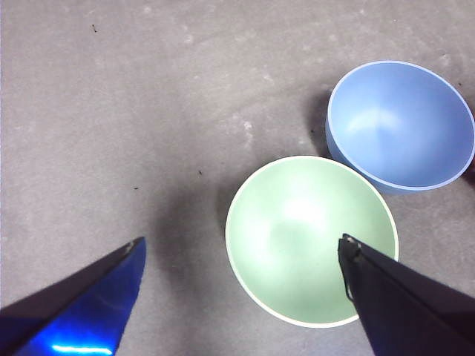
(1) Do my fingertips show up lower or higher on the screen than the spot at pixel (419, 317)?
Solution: higher
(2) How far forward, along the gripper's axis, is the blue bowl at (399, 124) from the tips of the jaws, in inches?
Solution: 11.6
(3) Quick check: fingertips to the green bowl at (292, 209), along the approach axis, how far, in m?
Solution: 0.221
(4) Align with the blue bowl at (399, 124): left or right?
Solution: right
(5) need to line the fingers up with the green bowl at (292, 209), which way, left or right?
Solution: right
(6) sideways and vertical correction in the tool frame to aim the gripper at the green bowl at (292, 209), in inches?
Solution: 2.2 to the right, 3.6 down
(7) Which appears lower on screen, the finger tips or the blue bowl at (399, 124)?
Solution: the finger tips
